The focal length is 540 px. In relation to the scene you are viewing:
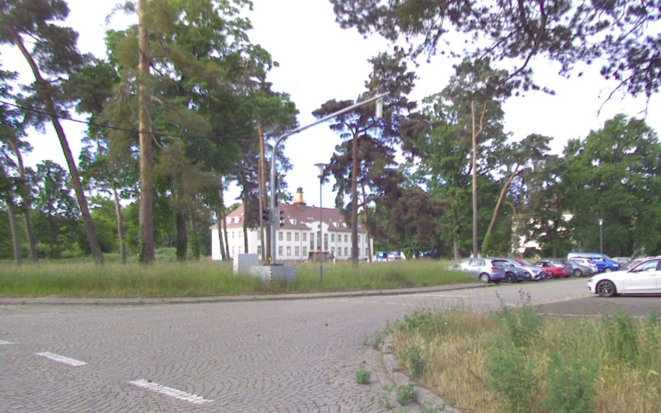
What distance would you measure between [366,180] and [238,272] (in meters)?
14.3

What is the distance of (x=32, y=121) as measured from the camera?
30.9 metres

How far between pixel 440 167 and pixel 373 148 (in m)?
43.6

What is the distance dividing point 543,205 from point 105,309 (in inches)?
2777

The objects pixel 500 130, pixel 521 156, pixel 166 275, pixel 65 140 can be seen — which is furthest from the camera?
pixel 521 156

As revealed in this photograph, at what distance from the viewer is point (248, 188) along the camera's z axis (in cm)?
6959

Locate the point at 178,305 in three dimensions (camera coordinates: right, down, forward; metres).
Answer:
(-5.43, 3.45, 19.32)

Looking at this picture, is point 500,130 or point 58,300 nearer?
point 58,300

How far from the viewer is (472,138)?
57.0m

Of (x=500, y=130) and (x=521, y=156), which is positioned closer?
(x=500, y=130)

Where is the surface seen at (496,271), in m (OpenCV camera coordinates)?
(9.59, 3.66, 30.50)

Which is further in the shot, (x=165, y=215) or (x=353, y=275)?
(x=165, y=215)

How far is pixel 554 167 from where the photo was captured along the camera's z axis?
74925mm

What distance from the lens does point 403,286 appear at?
25.2m

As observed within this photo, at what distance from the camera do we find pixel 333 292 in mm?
22782

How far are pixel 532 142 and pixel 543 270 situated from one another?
46.5 m

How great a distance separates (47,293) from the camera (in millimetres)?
20609

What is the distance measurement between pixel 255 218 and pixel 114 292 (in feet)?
183

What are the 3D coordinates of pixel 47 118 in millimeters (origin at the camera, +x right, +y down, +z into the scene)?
(-14091, -4230, 27684)

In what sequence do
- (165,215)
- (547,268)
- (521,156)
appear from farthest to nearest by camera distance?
(521,156)
(547,268)
(165,215)

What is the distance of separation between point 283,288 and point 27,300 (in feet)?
31.2

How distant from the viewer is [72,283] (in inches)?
833

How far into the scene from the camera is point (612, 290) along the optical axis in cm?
1958
